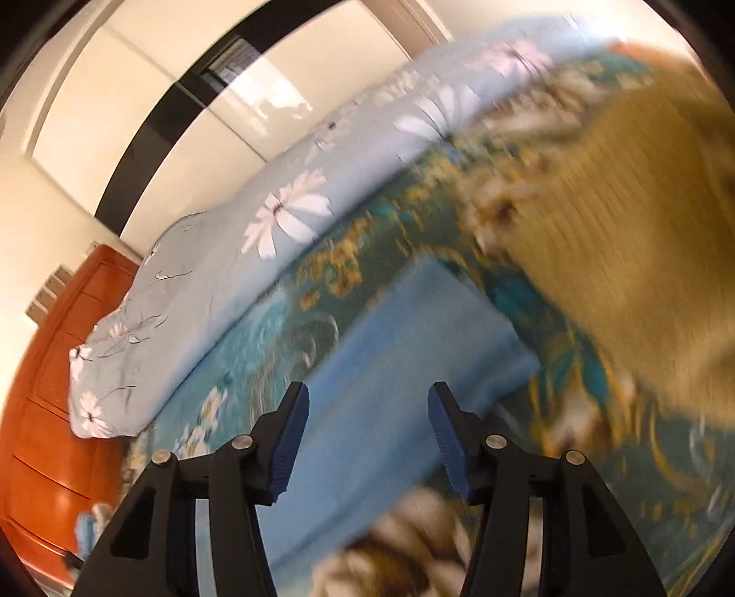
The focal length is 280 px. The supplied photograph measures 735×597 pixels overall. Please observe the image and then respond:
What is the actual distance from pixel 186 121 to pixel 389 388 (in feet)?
5.47

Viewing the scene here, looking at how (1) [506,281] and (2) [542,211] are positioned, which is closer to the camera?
(2) [542,211]

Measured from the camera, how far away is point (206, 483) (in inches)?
2.36

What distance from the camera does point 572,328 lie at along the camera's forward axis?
12.7cm

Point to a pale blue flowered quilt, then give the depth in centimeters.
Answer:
(276, 239), 38.2 centimeters

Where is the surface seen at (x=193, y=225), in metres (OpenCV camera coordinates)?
(-0.823, -0.430, 1.115)

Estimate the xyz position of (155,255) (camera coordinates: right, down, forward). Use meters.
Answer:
(-0.963, -0.277, 1.009)

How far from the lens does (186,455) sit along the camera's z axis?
0.36 meters

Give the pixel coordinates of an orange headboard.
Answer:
(55, 391)

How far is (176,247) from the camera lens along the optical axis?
1002mm

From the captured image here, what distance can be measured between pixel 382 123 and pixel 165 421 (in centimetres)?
72.5

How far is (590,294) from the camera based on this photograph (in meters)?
0.11

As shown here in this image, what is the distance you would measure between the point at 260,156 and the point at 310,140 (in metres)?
0.75

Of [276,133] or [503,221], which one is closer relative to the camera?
[503,221]

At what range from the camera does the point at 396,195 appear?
1.043 feet

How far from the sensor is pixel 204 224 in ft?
3.62

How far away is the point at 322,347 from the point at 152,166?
5.523 feet

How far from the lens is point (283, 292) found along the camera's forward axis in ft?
1.23

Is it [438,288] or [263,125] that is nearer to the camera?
[438,288]
